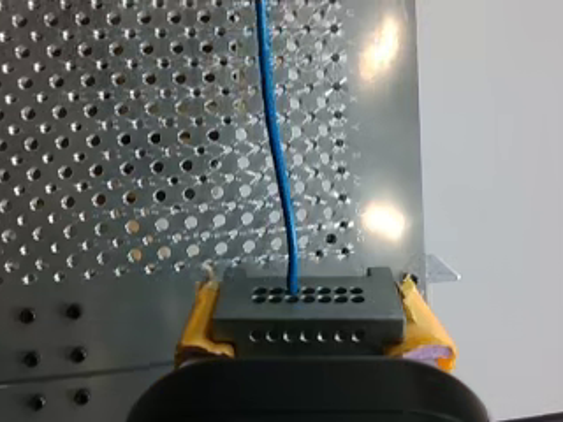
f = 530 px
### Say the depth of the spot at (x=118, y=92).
Approx. 36.8 centimeters.

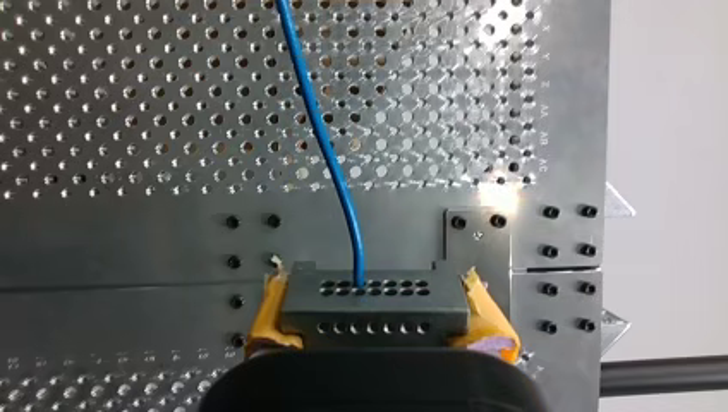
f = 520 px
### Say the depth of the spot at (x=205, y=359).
Approx. 39.5 centimeters.

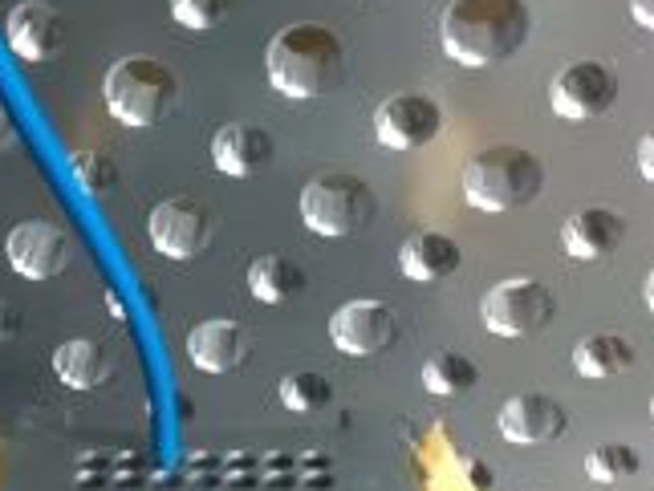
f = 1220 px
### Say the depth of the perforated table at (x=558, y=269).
Approx. 16.1 centimeters.

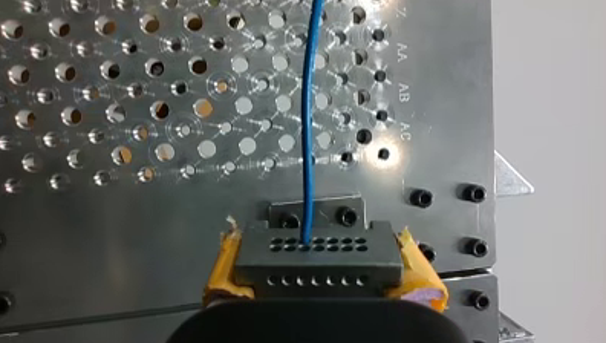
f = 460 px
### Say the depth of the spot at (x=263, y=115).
Approx. 23.1 centimeters.

